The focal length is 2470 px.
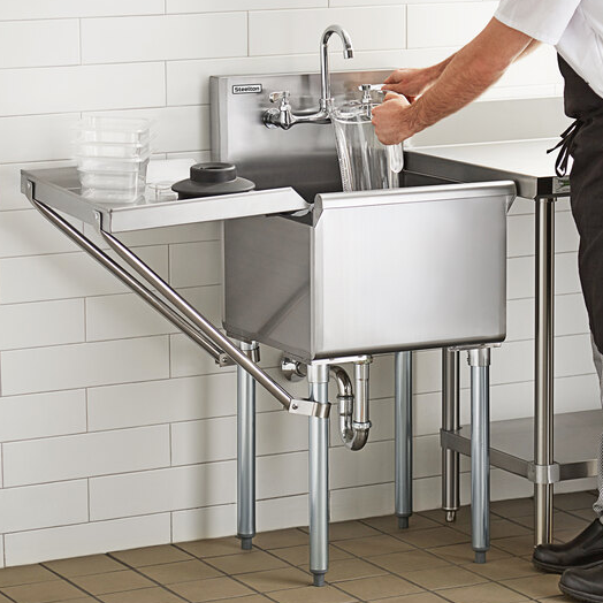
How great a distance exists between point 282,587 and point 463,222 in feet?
3.12

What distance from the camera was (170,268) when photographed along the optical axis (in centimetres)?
613

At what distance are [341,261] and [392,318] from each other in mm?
216

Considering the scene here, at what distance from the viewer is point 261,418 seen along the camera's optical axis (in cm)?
639

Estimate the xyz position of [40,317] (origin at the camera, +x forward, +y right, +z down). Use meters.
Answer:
(5.93, -0.63, 0.04)

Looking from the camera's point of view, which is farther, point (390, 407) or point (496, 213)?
point (390, 407)

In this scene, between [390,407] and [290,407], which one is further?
[390,407]

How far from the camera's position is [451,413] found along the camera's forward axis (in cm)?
646

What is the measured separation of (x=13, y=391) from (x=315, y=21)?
121cm

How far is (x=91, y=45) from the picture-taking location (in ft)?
19.2

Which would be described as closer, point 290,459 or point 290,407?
point 290,407

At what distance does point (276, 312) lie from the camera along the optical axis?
18.6ft

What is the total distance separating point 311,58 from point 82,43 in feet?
2.23

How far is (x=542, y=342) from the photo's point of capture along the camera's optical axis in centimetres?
572

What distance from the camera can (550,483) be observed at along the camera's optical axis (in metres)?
5.89

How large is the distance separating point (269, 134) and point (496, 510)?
1.32 m

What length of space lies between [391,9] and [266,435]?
1.15 meters

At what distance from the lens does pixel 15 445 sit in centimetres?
596

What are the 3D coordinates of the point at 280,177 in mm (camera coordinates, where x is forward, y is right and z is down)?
(6167, -53, -309)

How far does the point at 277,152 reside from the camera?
242 inches

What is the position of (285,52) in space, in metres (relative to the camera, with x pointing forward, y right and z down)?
(6.19, -0.04, -0.62)
